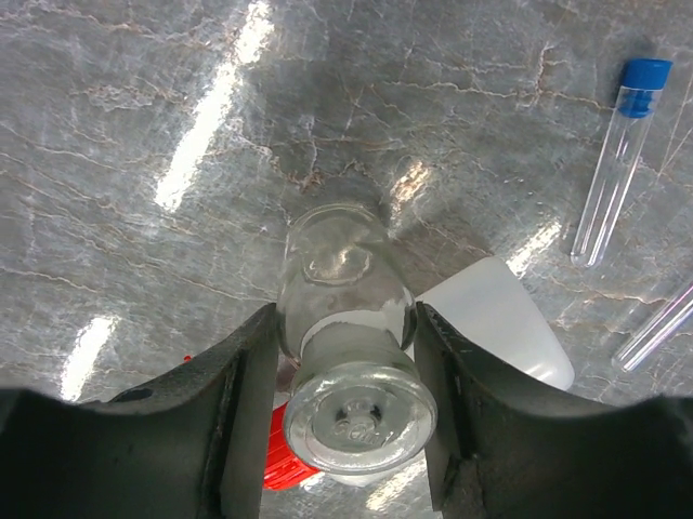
Say the depth of the point at (362, 254).
1: 0.7 in 2: 1.4 in 3: 2.7 in 4: 5.4 in

4

Which has the larger distance to the camera, the point at (610, 291) or the point at (515, 157)?
1: the point at (610, 291) 2: the point at (515, 157)

1

What's the z-distance of the point at (506, 234) from the camera?
1: 23.3 in 2: 13.0 in 3: 7.2 in

3

What's the distance to the point at (641, 223) from the camera position?
1: 16.7 in 2: 4.9 in 3: 11.0 in 4: 7.3 in

4

Depth-wise, which is further back, the point at (340, 205) or the point at (590, 340)?
1: the point at (590, 340) 2: the point at (340, 205)

1

need distance the point at (362, 254) to the point at (506, 234)
1: 3.1 in 2: 27.2 in 3: 6.4 in 4: 13.2 in

1

